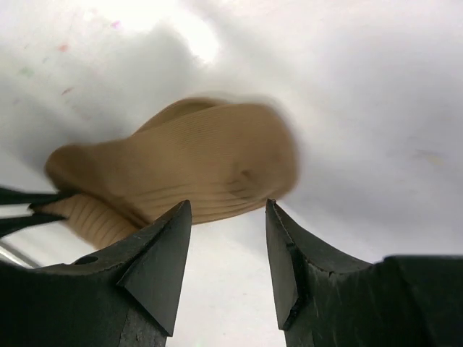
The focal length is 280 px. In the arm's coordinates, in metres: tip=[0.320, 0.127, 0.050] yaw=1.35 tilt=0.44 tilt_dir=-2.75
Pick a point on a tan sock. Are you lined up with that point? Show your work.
Tan sock: at (221, 155)
Spot straight below the gripper: (242, 178)
Offset right in the image ≈ -0.013 m
Offset up in the image ≈ 0.014 m
Image right, in the arm's axes = (cos(yaw), sin(yaw)) = (cos(1.35), sin(1.35)) = (0.219, 0.976)
Image up, in the arm's axes = (-sin(yaw), cos(yaw)) = (-0.976, 0.219)
Move = offset right · image right + offset up · image up = -0.013 · (0.219, 0.976) + 0.014 · (-0.976, 0.219) = (-0.017, -0.010) m
Target = tip + move = (0.320, 0.127) + (-0.017, -0.010) = (0.303, 0.117) m
Distance to move = √((-0.017)² + (-0.010)²) = 0.01972 m
Lined up (within 0.02 m)? 0.01972 < 0.02, so yes
